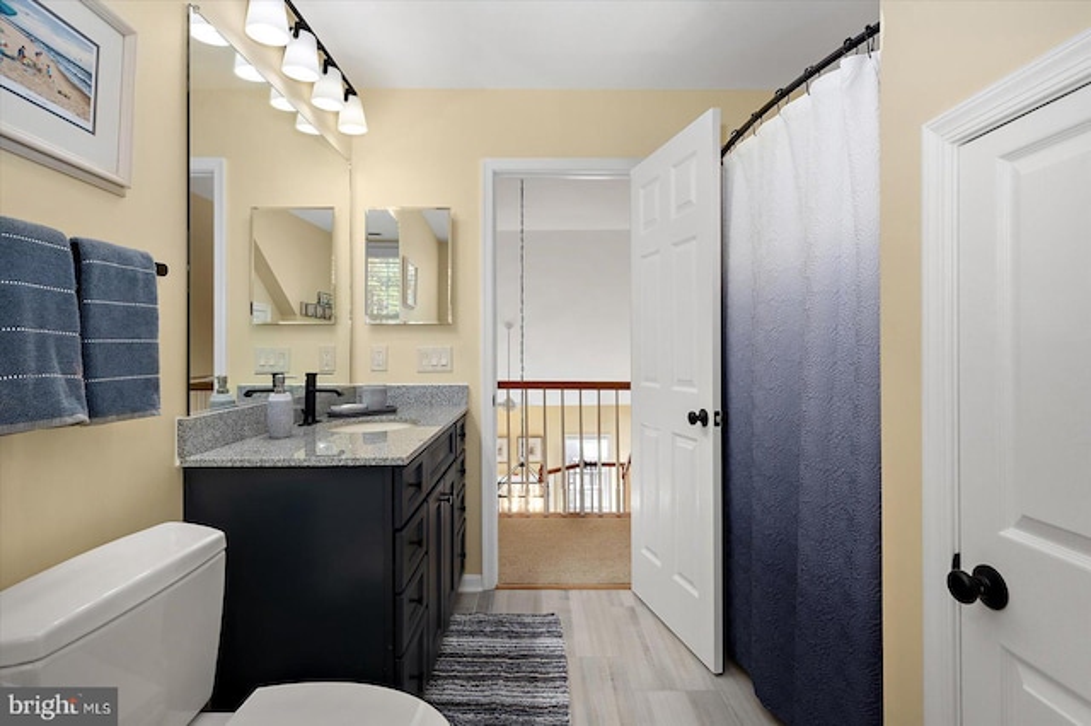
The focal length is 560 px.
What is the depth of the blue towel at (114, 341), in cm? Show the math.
Endpoints: (109, 242), (126, 420)
Actual size ≈ 35.7 cm
Apparent size = √((126 - 109)² + (420 - 242)²) = 179 px
Distance from the camera = focal length × actual size / apparent size = 560 × 35.7 / 179 = 111.7 cm
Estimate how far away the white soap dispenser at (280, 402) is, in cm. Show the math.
Endpoints: (278, 373), (281, 438)
Actual size ≈ 21.5 cm
Apparent size = √((281 - 278)² + (438 - 373)²) = 65 px
Distance from the camera = focal length × actual size / apparent size = 560 × 21.5 / 65 = 185.2 cm
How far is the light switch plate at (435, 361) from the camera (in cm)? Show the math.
Endpoints: (417, 359), (452, 359)
Actual size ≈ 17.9 cm
Apparent size = 452 - 417 = 35 px
Distance from the camera = focal length × actual size / apparent size = 560 × 17.9 / 35 = 286.4 cm
